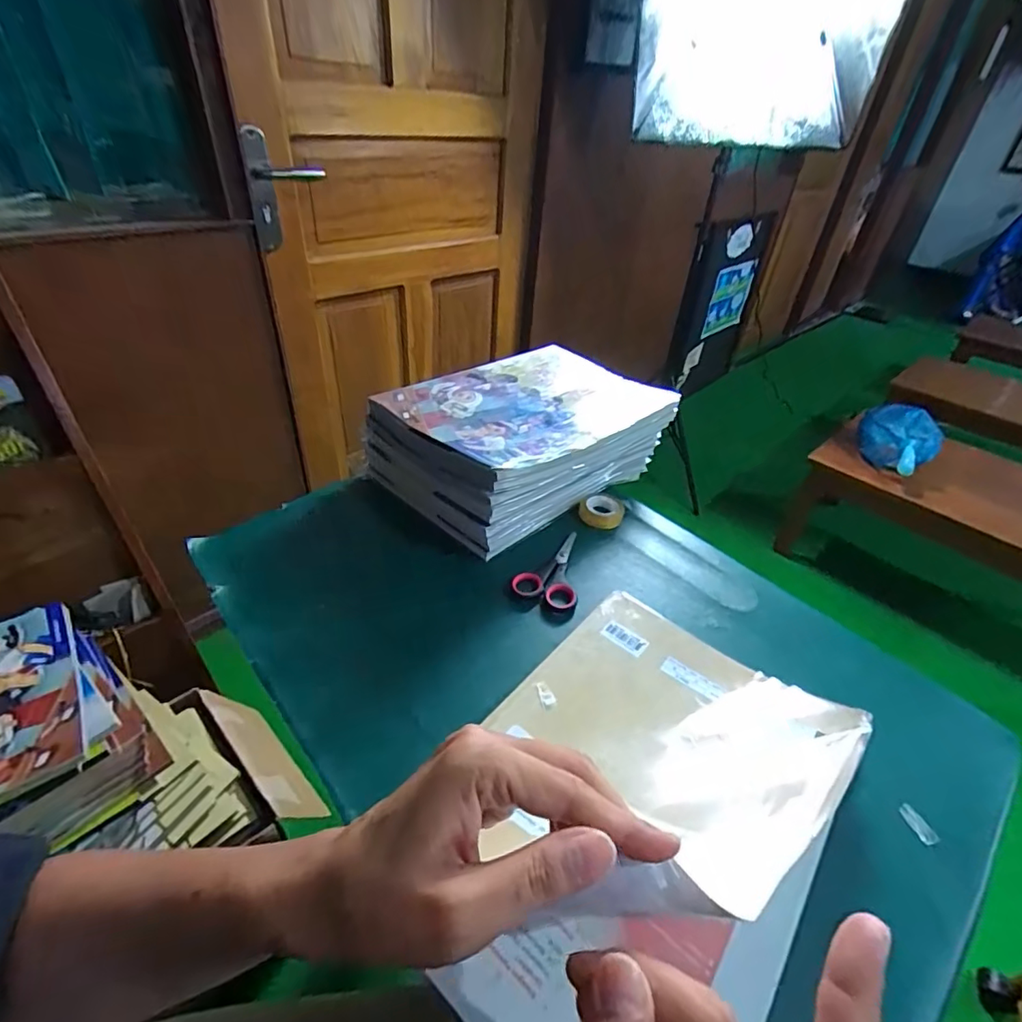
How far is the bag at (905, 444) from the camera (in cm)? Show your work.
Opposite edges: (856, 439), (944, 439)
True span across the view ≈ 23.0 cm
Span in the image = 944 - 856 = 88 px
Focal length ≈ 530 px
Depth = focal length × true span / span in the image = 530 × 23.0 / 88 = 138.5 cm
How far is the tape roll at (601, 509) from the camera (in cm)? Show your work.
Opposite edges: (578, 512), (625, 512)
True span across the view ≈ 5.2 cm
Span in the image = 625 - 578 = 47 px
Depth = focal length × true span / span in the image = 530 × 5.2 / 47 = 58.6 cm
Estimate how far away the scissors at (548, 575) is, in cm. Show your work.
Opposite edges: (569, 533), (569, 612)
True span across the view ≈ 7.7 cm
Span in the image = 612 - 533 = 79 px
Depth = focal length × true span / span in the image = 530 × 7.7 / 79 = 51.7 cm
